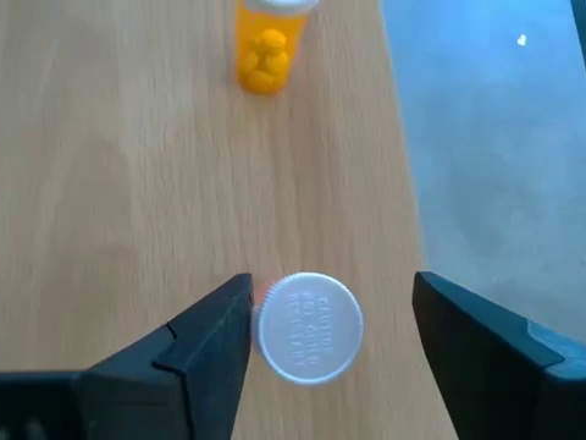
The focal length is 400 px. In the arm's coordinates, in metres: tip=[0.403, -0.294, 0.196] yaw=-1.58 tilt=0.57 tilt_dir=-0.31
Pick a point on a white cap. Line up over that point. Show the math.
White cap: at (309, 324)
Going straight down, the gripper lands at: (340, 288)
Gap right in the image ~ -0.012 m
Gap up in the image ~ -0.009 m
Image right, in the arm's axes = (cos(yaw), sin(yaw)) = (cos(-1.58), sin(-1.58)) = (-0.009, -1.000)
Image up, in the arm's axes = (-sin(yaw), cos(yaw)) = (1.000, -0.009)
Move = gap right * image right + gap up * image up = -0.012 * (-0.009, -1.000) + (-0.009) * (1.000, -0.009) = (-0.009, 0.012) m
Target = tip + move = (0.403, -0.294) + (-0.009, 0.012) = (0.394, -0.282) m
Length of the move = sqrt((-0.009)**2 + 0.012**2) = 0.015 m
Lined up already (within 0.02 m)? 0.015 < 0.02, so yes
